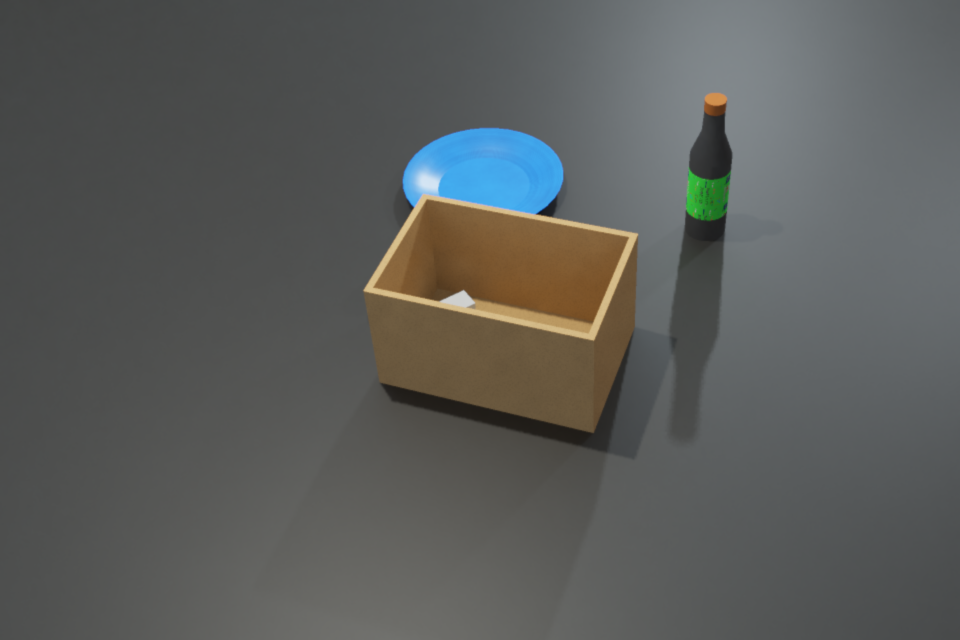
Operator: Please tell me whether the bottle @ x=709, y=174 or the surface at x=141, y=127 is farther from the camera.
Robot: surface at x=141, y=127
Operator: Please tell me whether the surface at x=502, y=271 or the plate @ x=486, y=170 is farther from the camera.
Robot: plate @ x=486, y=170
Operator: Please tell me whether the surface at x=416, y=182 or the surface at x=599, y=542 is farther from the camera.
Robot: surface at x=416, y=182
Operator: How far back from the lens is the surface at x=815, y=307? (in feet) Digits only.
Robot: 5.7
Operator: How far into the scene is the surface at x=445, y=249, counting from the camera? (in feet) Digits only.
Robot: 5.7
Operator: please estimate depth for the surface at x=519, y=407
(in feet) Digits only.
Robot: 5.3
Operator: Please give distance of the bottle @ x=709, y=174 from the surface at x=519, y=407. (in feet) Digits only.
Robot: 1.5
